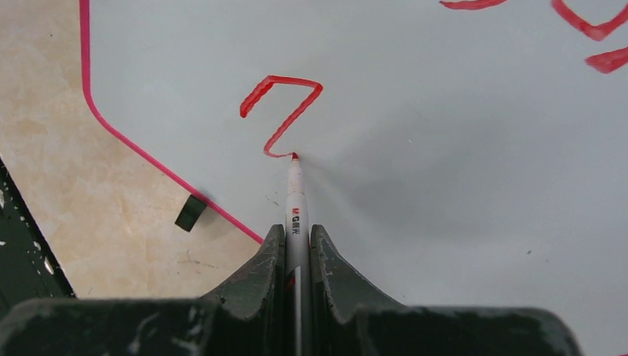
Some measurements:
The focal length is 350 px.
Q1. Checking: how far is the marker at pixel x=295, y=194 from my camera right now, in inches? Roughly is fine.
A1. 6

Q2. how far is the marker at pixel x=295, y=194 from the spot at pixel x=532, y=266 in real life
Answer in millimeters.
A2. 125

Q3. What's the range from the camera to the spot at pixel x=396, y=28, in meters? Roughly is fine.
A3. 0.14

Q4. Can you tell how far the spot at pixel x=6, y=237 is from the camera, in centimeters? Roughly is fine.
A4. 26

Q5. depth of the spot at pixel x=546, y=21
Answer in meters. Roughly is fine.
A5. 0.12

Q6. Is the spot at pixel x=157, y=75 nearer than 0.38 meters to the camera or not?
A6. Yes

